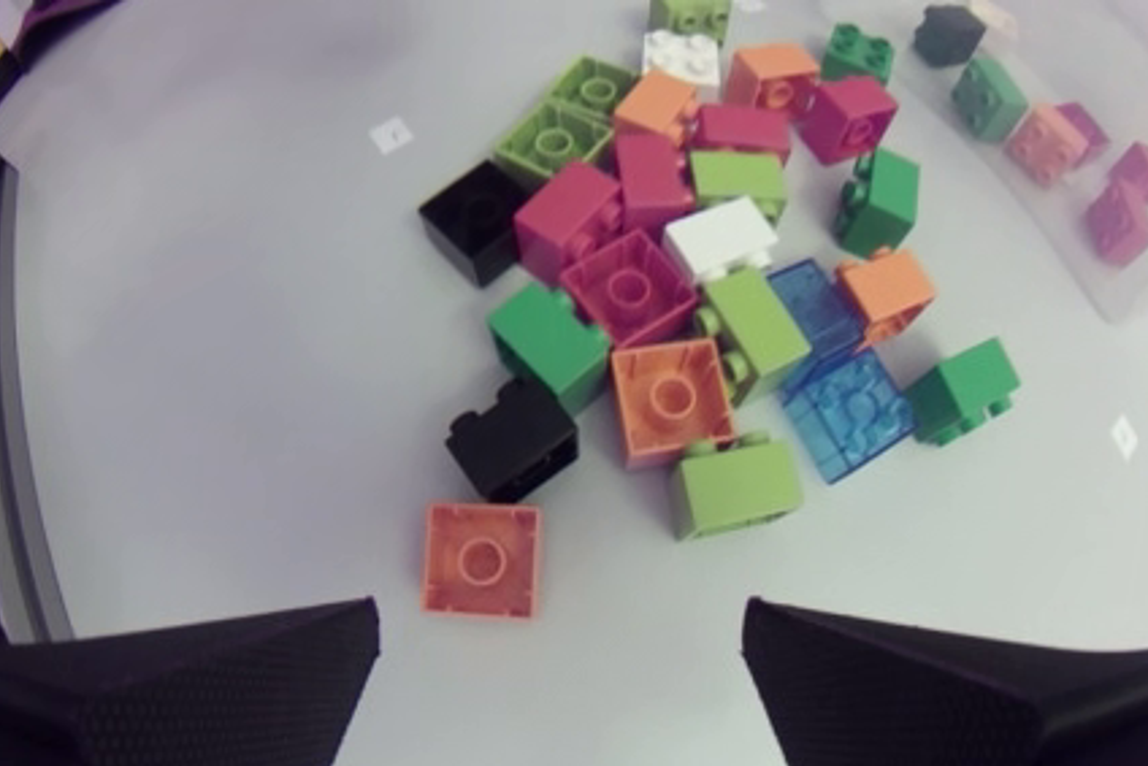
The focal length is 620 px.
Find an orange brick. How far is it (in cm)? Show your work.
Location: (483, 558)
Edge pixels: (424, 556), (537, 564)
Size in the image = √((537 - 424)² + (564 - 556)²) = 113 px
Actual size ≈ 3.2 cm
Depth = focal length · actual size / size in the image = 620 · 3.2 / 113 = 17.6 cm
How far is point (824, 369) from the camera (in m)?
0.175
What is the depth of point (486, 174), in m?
0.196
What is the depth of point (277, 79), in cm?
24.5
